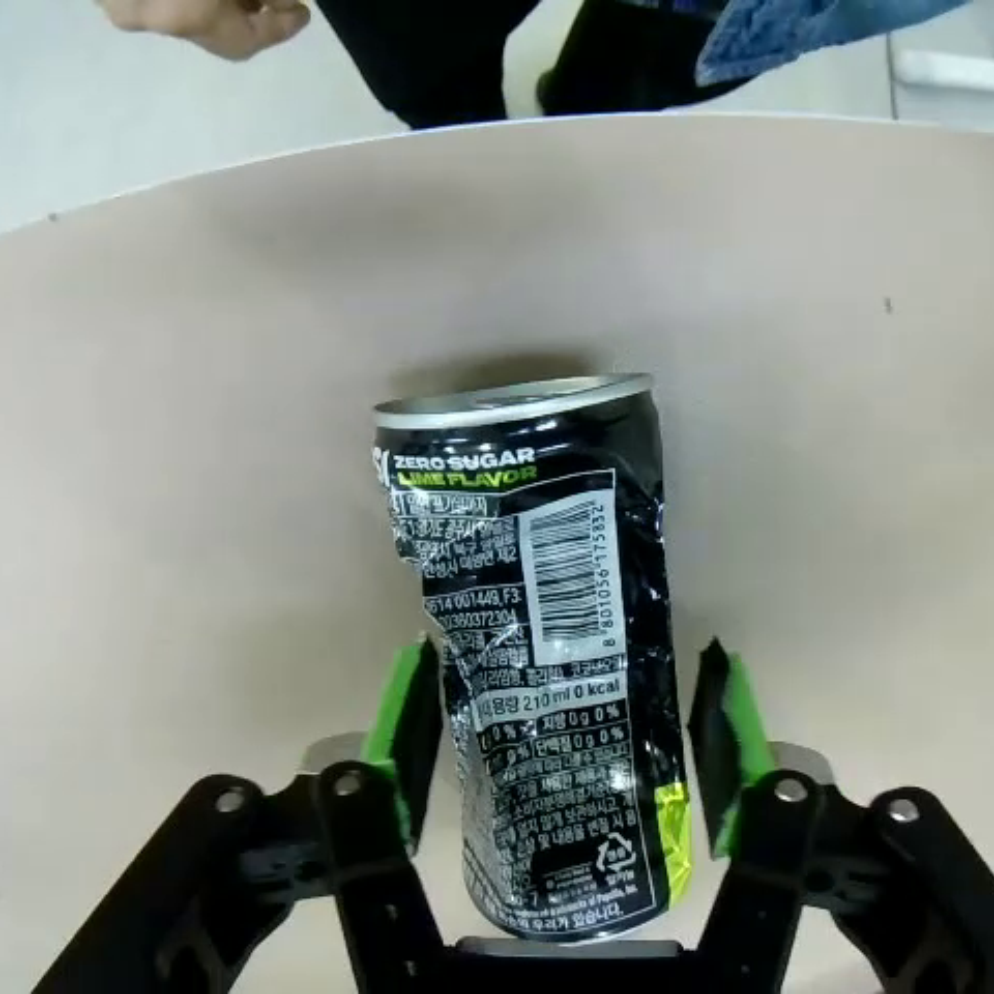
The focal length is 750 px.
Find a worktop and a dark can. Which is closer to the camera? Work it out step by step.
Worktop: at (98, 520), depth ≈ 15.9 cm
Dark can: at (541, 663), depth ≈ 12.8 cm
Comparison: 12.8 < 15.9
Closer to the camera: dark can
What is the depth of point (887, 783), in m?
0.191
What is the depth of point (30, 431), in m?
0.154
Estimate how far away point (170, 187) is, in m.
0.146
